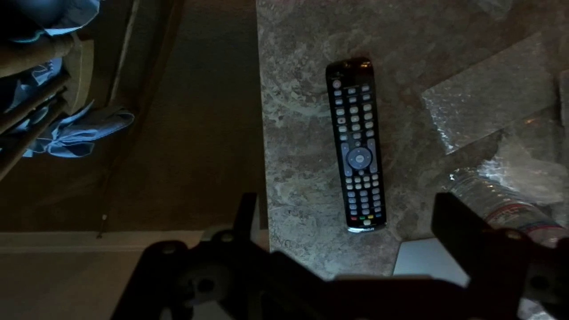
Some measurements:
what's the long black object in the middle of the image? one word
Remote

distance the spot at pixel (62,159) and the mottled counter at (298,177)
Give it in inches. Roughly is fine.
37 inches

In this picture, how far from the camera is the mottled counter at (298,177)? Give it in inches. Roughly is fine.
16 inches

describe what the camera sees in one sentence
A black remote control lies on a mottled counter with clear plastic packaging and a bottle to its right, blue fabric at the upper left, and dark gripper parts along the bottom edge.

